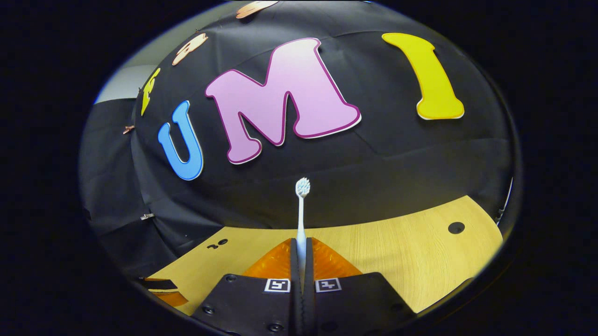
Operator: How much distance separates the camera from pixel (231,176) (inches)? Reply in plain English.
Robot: The range from the camera to pixel (231,176) is 17 inches.
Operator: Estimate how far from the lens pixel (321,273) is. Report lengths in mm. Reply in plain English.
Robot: From where the picture was taken, pixel (321,273) is about 71 millimetres away.
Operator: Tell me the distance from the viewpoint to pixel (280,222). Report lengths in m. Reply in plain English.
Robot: Pixel (280,222) is at a depth of 0.52 metres.
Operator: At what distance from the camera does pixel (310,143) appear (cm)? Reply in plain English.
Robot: The depth of pixel (310,143) is 33 centimetres.
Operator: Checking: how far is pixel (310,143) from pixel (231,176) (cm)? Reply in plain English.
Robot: The estimated distance from pixel (231,176) to pixel (310,143) is 27 centimetres.
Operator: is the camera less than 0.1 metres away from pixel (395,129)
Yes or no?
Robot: No
